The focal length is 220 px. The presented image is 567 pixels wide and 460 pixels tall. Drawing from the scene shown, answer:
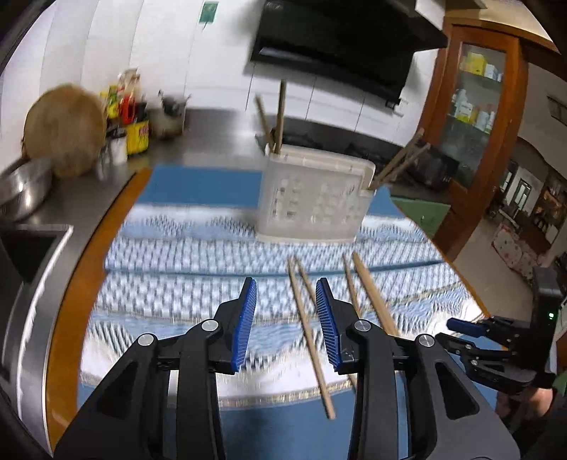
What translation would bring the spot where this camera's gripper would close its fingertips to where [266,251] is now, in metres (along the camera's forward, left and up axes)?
(0.213, 0.030, -0.001)

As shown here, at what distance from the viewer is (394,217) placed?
540 mm

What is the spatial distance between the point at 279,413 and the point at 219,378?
0.233 feet

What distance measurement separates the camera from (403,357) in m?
0.06

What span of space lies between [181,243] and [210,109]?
0.88m

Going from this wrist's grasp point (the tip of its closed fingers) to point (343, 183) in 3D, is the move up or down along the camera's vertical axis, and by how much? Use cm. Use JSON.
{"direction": "up", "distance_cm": 10.3}

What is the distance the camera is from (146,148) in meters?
0.63

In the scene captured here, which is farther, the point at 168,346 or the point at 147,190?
the point at 147,190

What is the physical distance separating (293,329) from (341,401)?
10.8 centimetres

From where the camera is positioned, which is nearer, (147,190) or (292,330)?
(292,330)

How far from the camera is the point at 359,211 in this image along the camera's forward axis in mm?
368

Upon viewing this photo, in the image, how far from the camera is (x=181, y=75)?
77.4 cm

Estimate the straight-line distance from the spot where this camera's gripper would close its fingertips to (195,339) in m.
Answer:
0.07

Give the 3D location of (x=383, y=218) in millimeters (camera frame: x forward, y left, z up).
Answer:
(523, -252, 28)

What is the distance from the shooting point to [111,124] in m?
0.48

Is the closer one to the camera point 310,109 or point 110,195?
point 110,195

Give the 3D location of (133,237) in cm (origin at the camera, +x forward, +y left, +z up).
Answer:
(29.6, 25.1, -1.4)

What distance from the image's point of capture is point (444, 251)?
3.749ft

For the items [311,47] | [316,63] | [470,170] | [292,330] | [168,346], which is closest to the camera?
[168,346]

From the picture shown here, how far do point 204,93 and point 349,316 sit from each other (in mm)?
1140

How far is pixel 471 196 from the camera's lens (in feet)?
3.07

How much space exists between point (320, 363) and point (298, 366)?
1.04 inches

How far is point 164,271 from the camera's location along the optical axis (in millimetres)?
265

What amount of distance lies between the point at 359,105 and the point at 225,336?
4.474ft

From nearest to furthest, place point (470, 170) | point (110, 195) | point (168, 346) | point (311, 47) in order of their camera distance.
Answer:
point (168, 346) → point (110, 195) → point (311, 47) → point (470, 170)

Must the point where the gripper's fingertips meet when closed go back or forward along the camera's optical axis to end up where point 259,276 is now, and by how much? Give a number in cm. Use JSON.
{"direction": "forward", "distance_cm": 17.2}

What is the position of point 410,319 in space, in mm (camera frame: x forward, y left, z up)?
(282, -195, -143)
